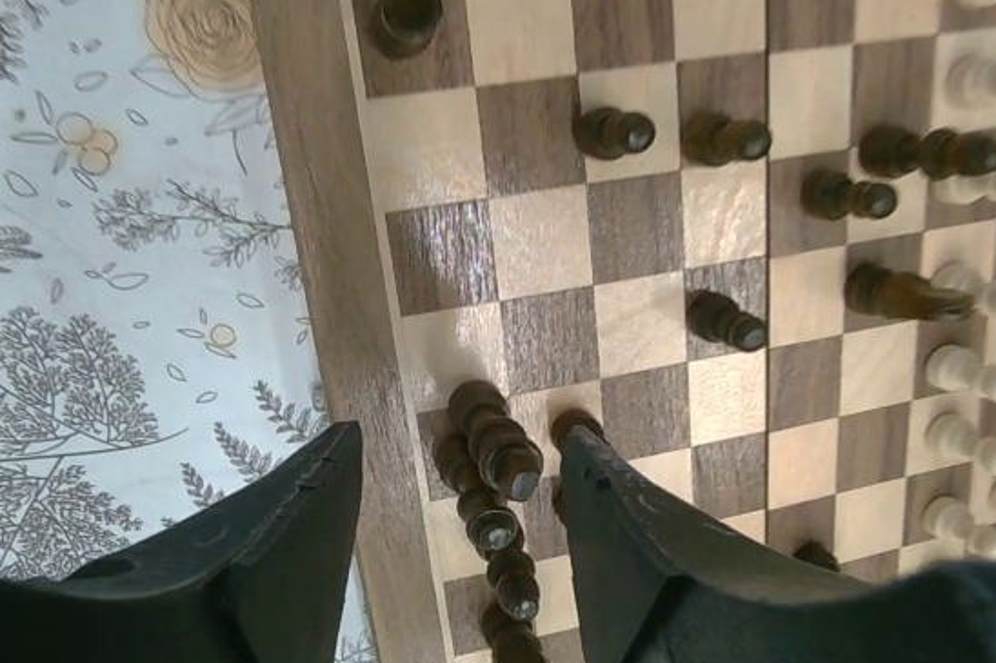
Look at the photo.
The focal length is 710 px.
**Question:** Pick the pale pawn @ [951, 436] as your reference: is the board @ [471, 249] to the left or to the right in the frame?
**Answer:** left

**Question:** Would the fingertips end up short of the pale pawn @ [951, 436] if the gripper moved forward exactly 0.1 m? Yes or no?
**Answer:** no

**Question:** On screen, must the board @ [471, 249] move down or up to reach the pale pawn @ [951, 436]?
**Answer:** down

